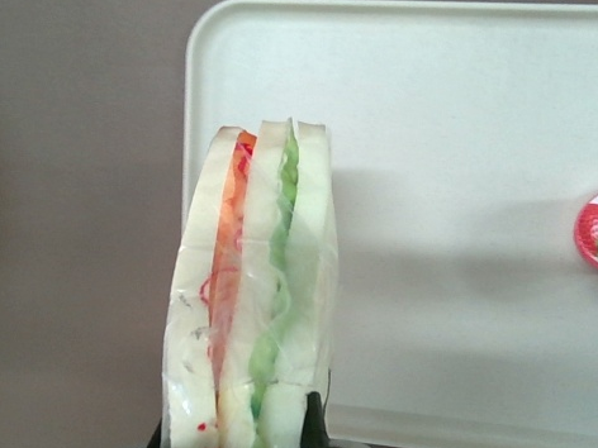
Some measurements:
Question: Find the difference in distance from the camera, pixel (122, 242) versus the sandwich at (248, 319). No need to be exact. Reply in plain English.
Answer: In this image, pixel (122, 242) is behind the sandwich at (248, 319) by roughly 7 in.

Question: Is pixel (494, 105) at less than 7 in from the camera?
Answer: no

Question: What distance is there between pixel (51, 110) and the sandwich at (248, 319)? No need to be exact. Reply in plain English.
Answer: From pixel (51, 110) to the sandwich at (248, 319) it is 10 in.

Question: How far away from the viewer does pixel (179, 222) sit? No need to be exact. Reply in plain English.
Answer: From the lens, pixel (179, 222) is about 12 in away.

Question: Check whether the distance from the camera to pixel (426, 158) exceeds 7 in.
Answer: yes

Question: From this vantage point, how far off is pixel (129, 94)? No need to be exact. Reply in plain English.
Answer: Measured from the camera, pixel (129, 94) is 12 in away.

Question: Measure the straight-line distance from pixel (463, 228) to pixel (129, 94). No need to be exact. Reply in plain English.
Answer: Going straight from pixel (463, 228) to pixel (129, 94) covers 9 in.

